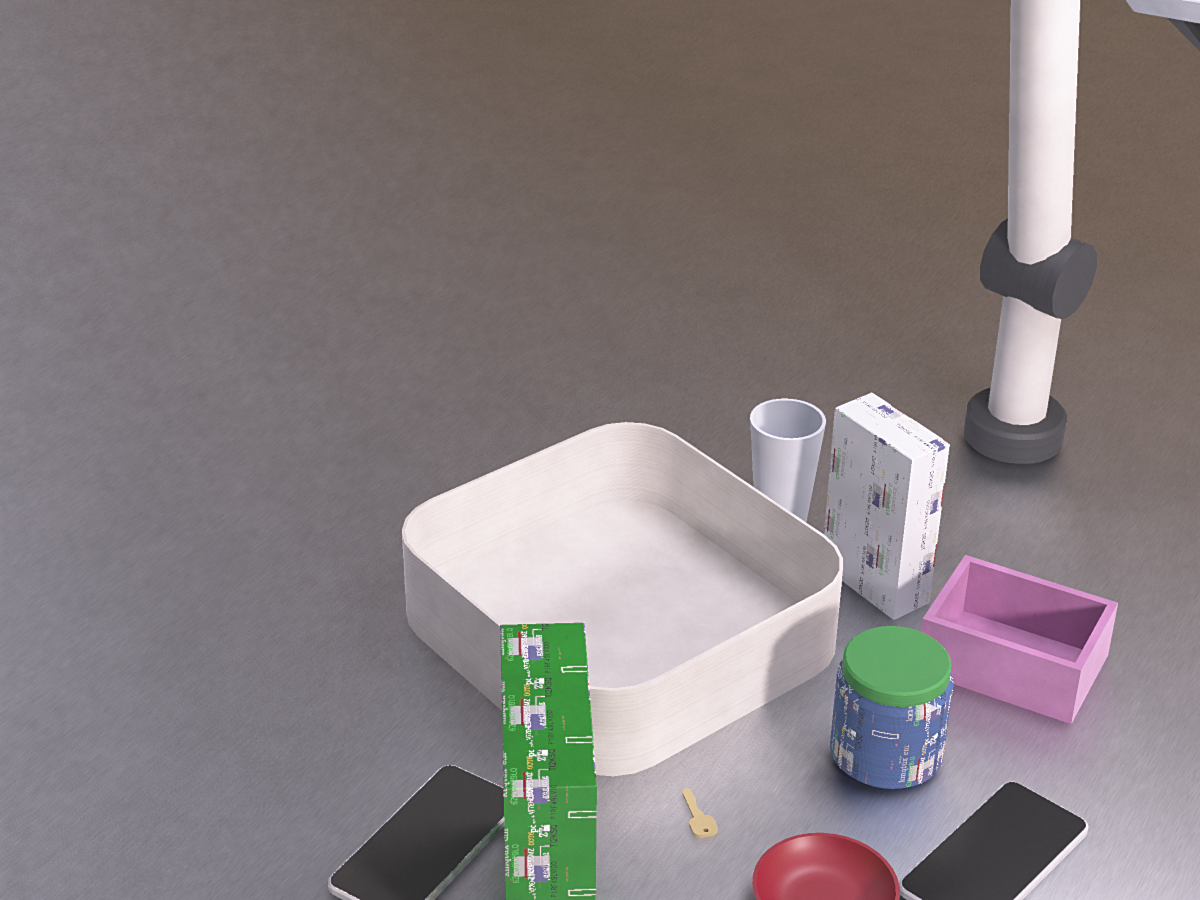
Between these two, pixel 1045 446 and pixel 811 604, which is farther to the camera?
pixel 1045 446

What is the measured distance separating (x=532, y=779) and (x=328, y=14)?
1.793m

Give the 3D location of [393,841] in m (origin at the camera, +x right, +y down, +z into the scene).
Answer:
(-0.155, 0.293, 1.537)

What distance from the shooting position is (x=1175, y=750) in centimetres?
163.9

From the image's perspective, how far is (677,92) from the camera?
2.671 meters

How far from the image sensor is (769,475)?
6.020 feet

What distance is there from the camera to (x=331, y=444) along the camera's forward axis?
1.989m

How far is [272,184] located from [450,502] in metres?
0.801

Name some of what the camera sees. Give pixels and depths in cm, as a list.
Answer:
- phone [997, 849]: 153.6 cm
- bin [633, 581]: 181.0 cm

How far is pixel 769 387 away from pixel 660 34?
908mm

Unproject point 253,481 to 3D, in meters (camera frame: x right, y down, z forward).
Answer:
(-0.327, 0.030, 1.936)

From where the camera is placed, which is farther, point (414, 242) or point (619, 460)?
point (414, 242)

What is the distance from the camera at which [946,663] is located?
1.572 m

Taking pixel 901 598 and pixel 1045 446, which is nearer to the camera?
pixel 901 598

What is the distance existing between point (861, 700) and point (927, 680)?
0.171 ft

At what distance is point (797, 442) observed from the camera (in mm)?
1805

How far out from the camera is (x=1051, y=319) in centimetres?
190.3

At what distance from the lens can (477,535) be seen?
1819 mm
